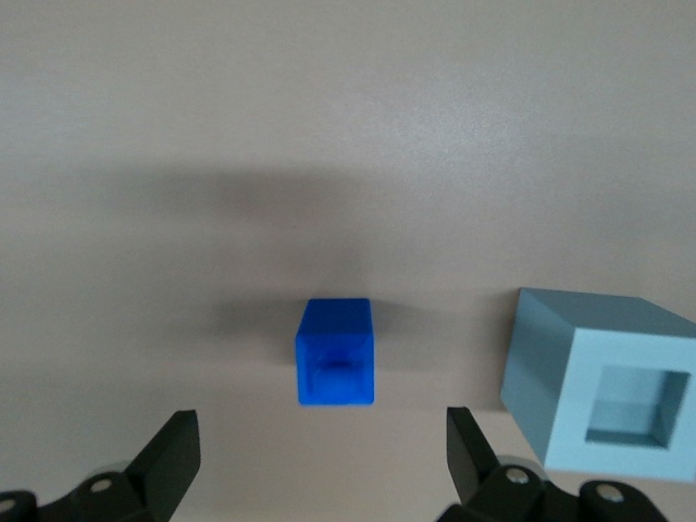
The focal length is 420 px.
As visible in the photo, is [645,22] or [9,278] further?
[9,278]

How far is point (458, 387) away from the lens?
32.5 cm

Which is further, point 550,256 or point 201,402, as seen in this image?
point 201,402

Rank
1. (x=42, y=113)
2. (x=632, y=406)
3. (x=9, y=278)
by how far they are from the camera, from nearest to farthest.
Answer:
(x=632, y=406) → (x=42, y=113) → (x=9, y=278)

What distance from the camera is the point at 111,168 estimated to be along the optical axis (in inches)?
11.30

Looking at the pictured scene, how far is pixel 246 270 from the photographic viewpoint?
30.4cm

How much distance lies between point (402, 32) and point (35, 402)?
38.9cm

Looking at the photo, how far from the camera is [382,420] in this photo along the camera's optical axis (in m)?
0.33

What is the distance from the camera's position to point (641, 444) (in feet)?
0.81

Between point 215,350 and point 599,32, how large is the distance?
13.54 inches

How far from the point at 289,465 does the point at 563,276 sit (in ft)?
0.86

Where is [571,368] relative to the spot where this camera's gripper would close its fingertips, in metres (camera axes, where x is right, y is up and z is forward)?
(0.132, -0.006, 0.079)

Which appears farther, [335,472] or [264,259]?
[335,472]

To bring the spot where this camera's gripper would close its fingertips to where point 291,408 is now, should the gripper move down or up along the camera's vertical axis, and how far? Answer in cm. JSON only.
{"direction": "down", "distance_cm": 6.2}

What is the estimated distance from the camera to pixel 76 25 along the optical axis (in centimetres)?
26.6

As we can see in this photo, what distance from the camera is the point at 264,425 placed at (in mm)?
333

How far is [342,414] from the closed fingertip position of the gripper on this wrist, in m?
0.19

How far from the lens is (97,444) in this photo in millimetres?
337

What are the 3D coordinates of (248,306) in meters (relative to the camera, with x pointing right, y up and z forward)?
(-0.077, -0.033, 0.310)

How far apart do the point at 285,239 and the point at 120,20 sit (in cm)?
17.5

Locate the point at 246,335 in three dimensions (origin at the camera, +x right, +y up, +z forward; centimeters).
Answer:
(-8.0, -5.6, 31.5)

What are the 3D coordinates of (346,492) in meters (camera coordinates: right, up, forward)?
(-0.005, -0.192, 0.347)

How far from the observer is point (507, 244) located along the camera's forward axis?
0.30 metres

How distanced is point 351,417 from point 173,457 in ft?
0.74

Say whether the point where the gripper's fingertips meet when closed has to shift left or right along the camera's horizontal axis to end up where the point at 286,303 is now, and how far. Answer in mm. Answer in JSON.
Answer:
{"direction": "left", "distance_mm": 39}

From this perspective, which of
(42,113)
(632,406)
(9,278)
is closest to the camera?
(632,406)

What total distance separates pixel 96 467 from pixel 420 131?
369 mm
